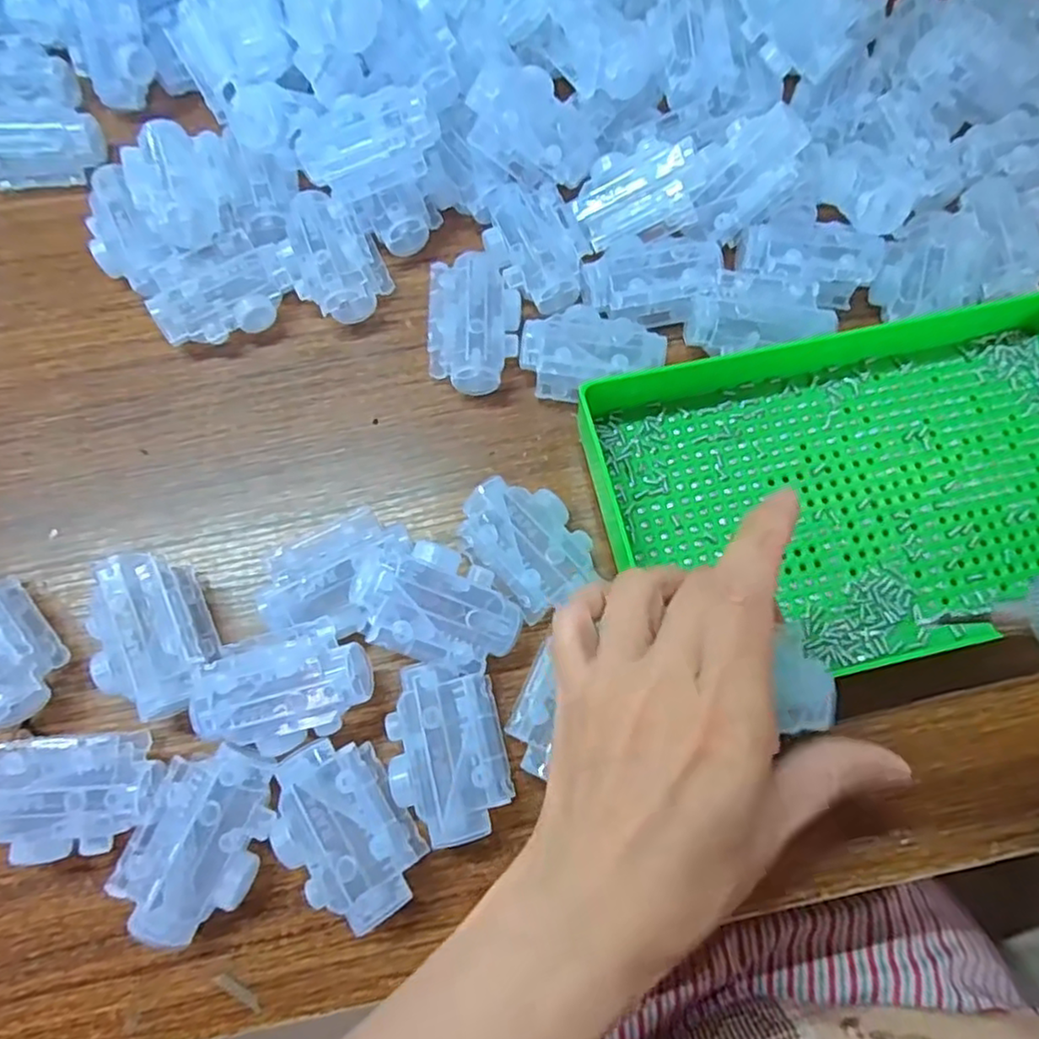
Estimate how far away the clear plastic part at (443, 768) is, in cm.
27.3
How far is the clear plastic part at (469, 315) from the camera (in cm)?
33.6
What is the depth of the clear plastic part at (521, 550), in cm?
30.1
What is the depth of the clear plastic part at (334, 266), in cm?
34.6
